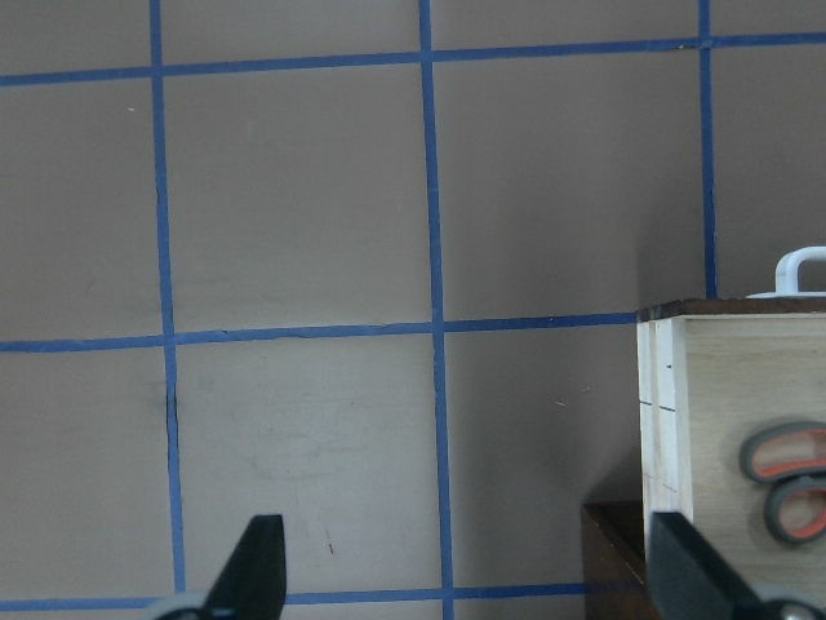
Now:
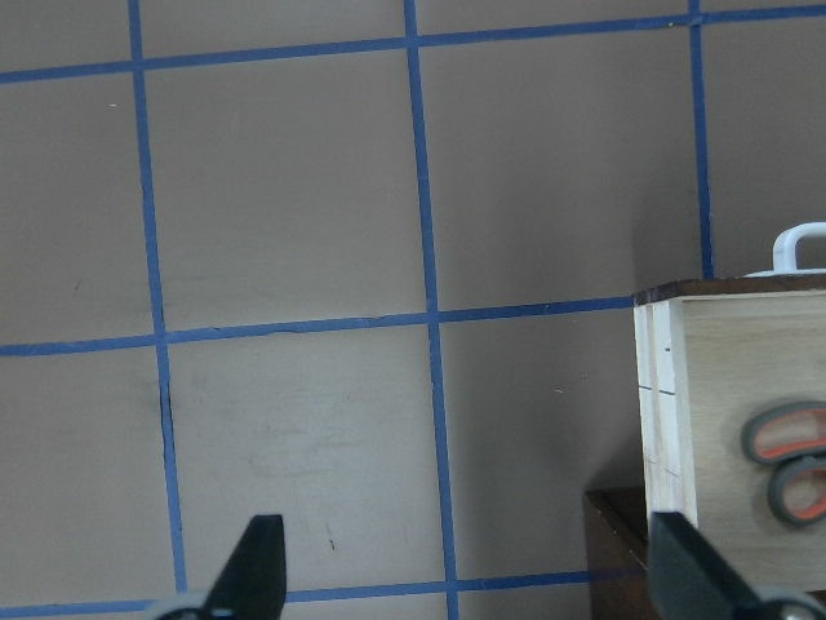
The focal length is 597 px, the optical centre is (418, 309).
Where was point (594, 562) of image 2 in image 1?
[590, 574]
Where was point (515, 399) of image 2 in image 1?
[517, 411]
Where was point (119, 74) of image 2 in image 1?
[138, 79]
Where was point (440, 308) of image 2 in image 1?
[445, 318]
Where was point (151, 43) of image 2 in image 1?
[171, 50]
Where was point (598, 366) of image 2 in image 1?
[599, 380]
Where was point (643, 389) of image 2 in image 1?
[643, 404]
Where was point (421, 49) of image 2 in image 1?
[434, 64]
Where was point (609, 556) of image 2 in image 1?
[606, 569]
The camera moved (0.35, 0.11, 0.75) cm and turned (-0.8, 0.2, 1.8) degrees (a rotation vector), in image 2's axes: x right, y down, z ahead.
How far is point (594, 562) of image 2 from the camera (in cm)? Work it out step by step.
In image 1: (590, 574)
Lens distortion: small
Corrected for the turn = (590, 574) rotated by (0.8, -0.2, -1.8) degrees = (595, 558)
Shift in y = 558 − 562 = -4 px, too small to triangulate
Depth by eye ≈ 50.2 cm
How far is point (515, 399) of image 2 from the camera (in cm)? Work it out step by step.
In image 1: (517, 411)
Lens distortion: small
Corrected for the turn = (517, 411) rotated by (0.8, -0.2, -1.8) degrees = (518, 399)
Shift in x = 518 − 515 = 3 px, too small to triangulate
Depth by eye ≈ 52.5 cm
